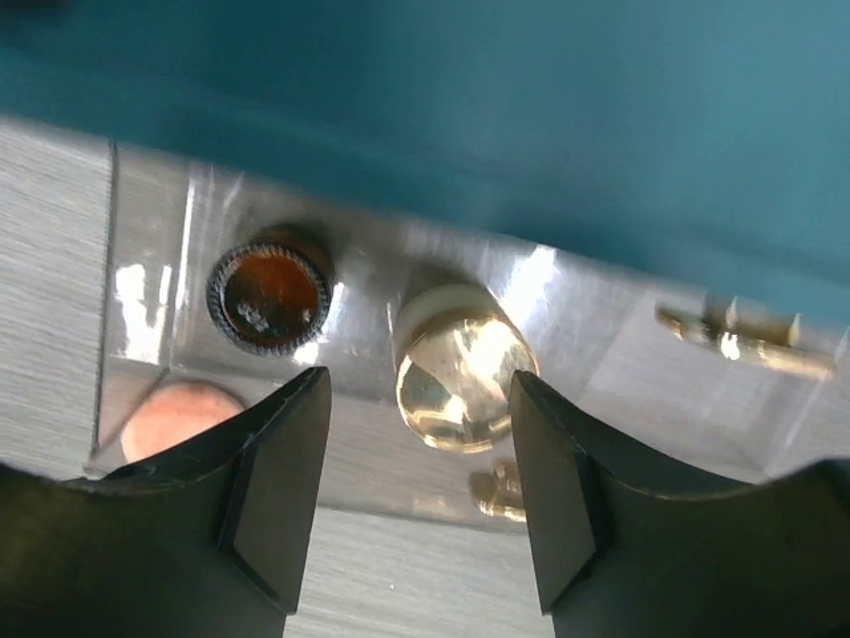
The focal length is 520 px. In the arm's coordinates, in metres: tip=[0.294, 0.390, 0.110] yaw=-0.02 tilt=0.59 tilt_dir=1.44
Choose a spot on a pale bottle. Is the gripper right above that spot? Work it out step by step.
Pale bottle: pixel (457, 366)
Where the gripper would land: (410, 334)
Offset right in the picture ≈ 0.015 m
Offset up in the picture ≈ -0.008 m
Picture right, in the arm's axes = (cos(yaw), sin(yaw)) = (cos(-0.02), sin(-0.02)) = (1.000, -0.020)
Picture up, in the arm's axes = (-sin(yaw), cos(yaw)) = (0.020, 1.000)
Move = offset right × picture right + offset up × picture up = 0.015 × (1.000, -0.020) + (-0.008) × (0.020, 1.000) = (0.015, -0.008) m
Target = tip + move = (0.294, 0.390) + (0.015, -0.008) = (0.309, 0.382) m
Length of the move = √(0.015² + (-0.008)²) = 0.017 m
Lined up (within 0.02 m)? 0.017 < 0.02, so yes
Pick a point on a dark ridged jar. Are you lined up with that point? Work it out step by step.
Dark ridged jar: pixel (268, 295)
Where the gripper would land: (410, 334)
Offset right in the picture ≈ -0.052 m
Offset up in the picture ≈ 0.013 m
Picture right, in the arm's axes = (cos(yaw), sin(yaw)) = (cos(-0.02), sin(-0.02)) = (1.000, -0.020)
Picture up, in the arm's axes = (-sin(yaw), cos(yaw)) = (0.020, 1.000)
Move = offset right × picture right + offset up × picture up = -0.052 × (1.000, -0.020) + 0.013 × (0.020, 1.000) = (-0.052, 0.014) m
Target = tip + move = (0.294, 0.390) + (-0.052, 0.014) = (0.242, 0.404) m
Length of the move = √((-0.052)² + 0.014²) = 0.054 m
Lined up (within 0.02 m)? 0.054 ≥ 0.02, so no
